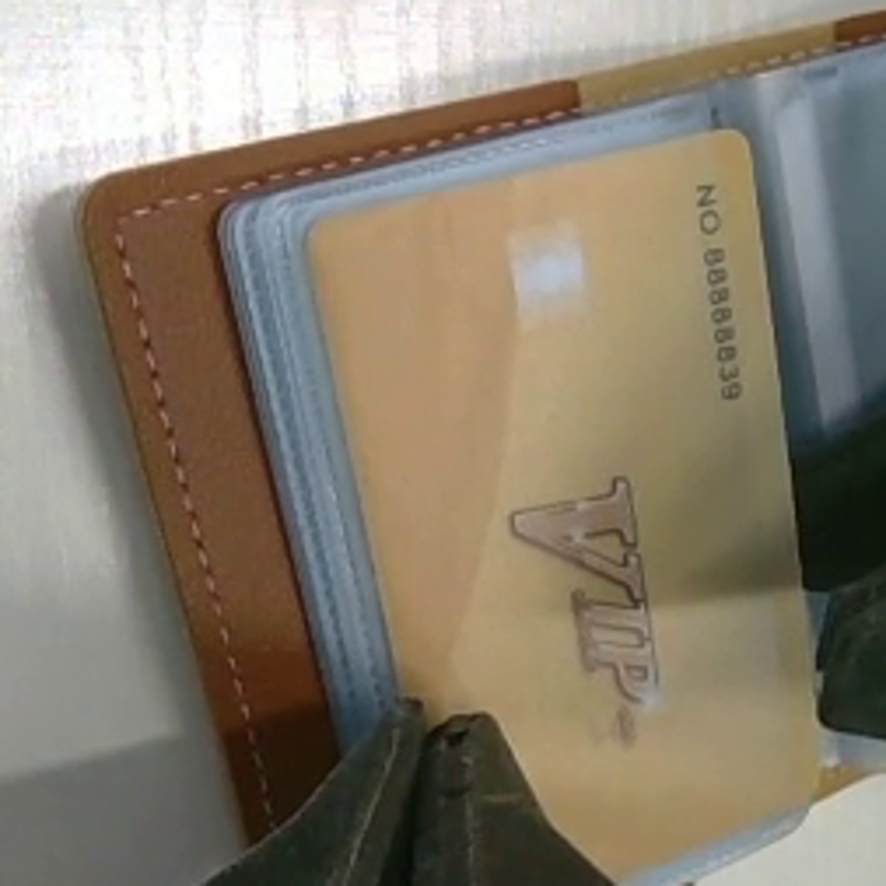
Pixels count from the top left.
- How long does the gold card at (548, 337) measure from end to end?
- ~82 millimeters
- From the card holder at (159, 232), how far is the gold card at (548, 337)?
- ~41 millimeters
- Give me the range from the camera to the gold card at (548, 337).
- ~146 millimeters
